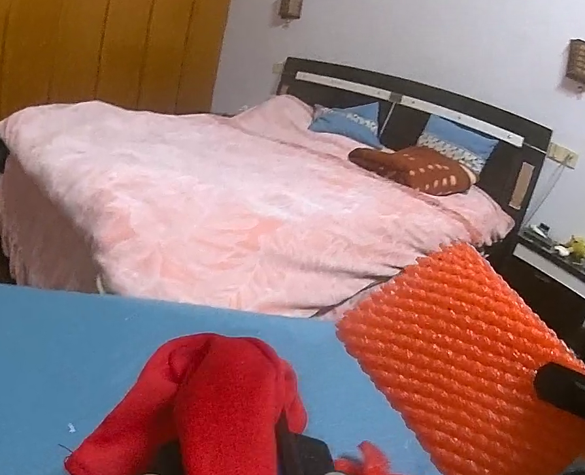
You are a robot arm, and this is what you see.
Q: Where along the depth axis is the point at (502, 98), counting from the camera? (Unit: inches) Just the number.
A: 78
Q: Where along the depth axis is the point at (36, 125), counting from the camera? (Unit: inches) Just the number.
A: 46
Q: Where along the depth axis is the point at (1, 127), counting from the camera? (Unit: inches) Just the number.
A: 50
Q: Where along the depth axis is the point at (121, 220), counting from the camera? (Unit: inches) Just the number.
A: 23
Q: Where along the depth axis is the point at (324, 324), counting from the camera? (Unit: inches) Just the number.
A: 20
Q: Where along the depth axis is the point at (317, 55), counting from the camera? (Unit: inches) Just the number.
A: 109
